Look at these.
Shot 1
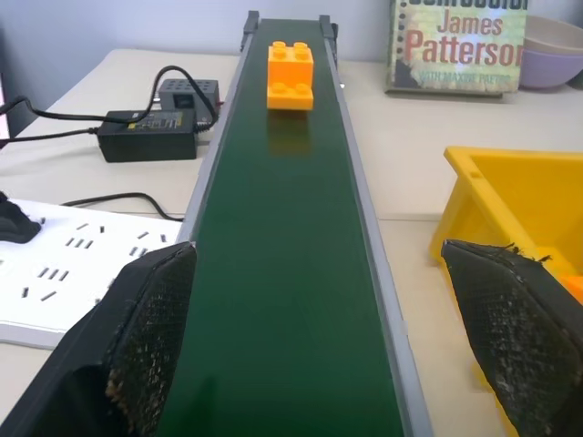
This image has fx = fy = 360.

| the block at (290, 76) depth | 27 cm |
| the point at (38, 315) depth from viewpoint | 19 cm |
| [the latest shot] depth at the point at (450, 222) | 23 cm |
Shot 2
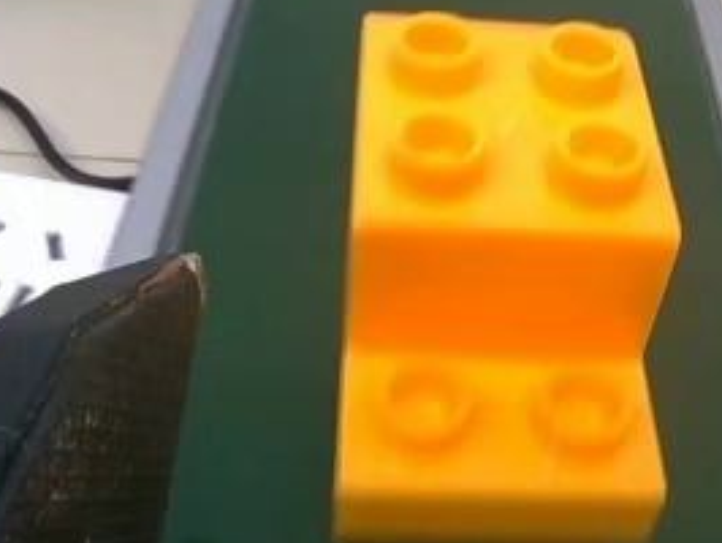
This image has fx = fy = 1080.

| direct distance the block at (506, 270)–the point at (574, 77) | 2 cm |
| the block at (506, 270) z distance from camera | 10 cm |
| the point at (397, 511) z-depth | 11 cm |
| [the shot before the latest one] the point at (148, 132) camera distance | 34 cm |
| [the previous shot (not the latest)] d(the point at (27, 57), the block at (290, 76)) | 61 cm |
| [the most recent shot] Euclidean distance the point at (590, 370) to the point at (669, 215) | 2 cm |
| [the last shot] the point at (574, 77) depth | 11 cm |
